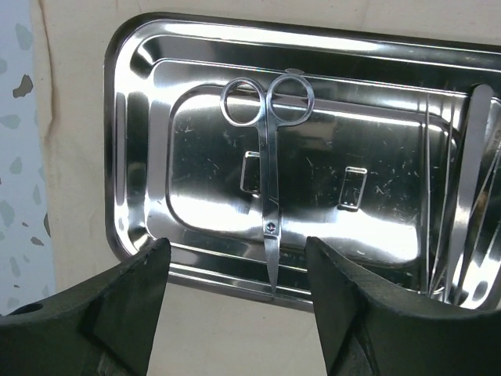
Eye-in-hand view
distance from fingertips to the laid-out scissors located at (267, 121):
72 mm.
